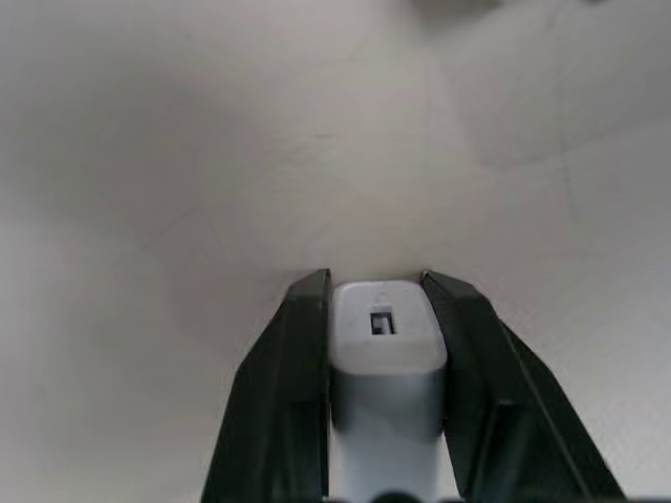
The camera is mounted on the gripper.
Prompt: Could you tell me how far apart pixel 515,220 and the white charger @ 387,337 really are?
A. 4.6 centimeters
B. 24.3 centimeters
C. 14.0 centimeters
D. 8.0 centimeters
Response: A

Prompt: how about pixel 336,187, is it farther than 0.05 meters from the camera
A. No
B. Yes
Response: B

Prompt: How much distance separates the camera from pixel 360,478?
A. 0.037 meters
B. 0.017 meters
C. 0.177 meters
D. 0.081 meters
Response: D

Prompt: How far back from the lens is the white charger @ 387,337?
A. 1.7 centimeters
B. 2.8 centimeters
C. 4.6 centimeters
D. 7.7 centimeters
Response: D

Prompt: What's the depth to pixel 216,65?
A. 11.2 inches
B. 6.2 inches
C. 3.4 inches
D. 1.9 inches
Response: C

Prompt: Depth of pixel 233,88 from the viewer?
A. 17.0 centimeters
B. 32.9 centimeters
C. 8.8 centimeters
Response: C

